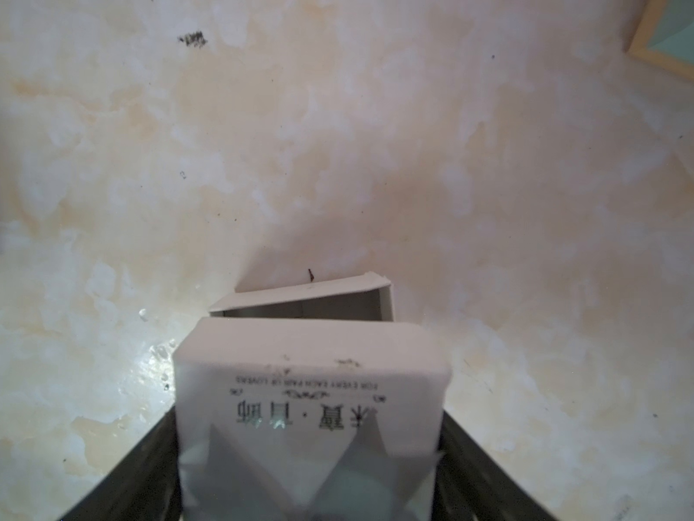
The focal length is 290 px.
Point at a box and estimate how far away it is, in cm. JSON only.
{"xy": [310, 391], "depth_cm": 7.7}
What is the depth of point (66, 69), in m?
0.139
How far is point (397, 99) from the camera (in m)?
0.138
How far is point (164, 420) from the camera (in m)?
0.083
